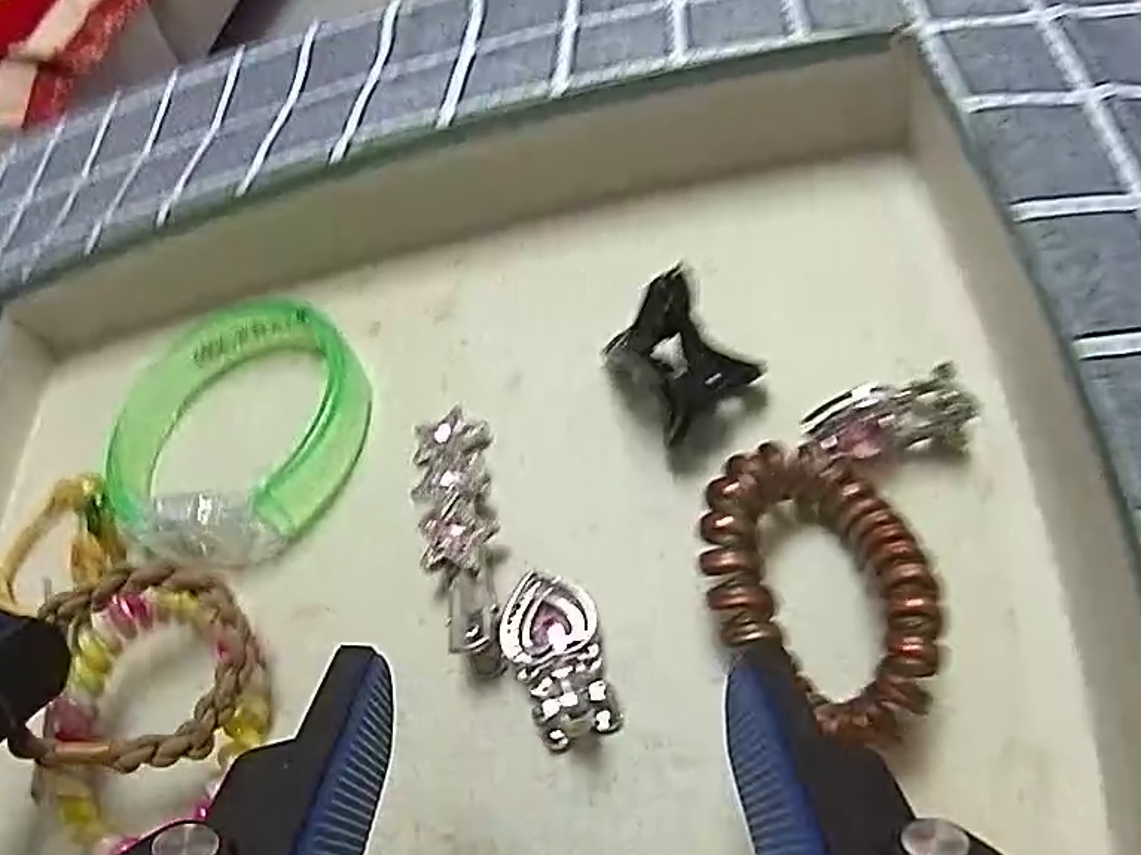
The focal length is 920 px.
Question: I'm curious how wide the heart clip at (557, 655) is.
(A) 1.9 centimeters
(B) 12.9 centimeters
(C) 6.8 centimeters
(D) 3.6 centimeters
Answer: A

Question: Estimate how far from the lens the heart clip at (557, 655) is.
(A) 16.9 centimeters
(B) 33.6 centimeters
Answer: A

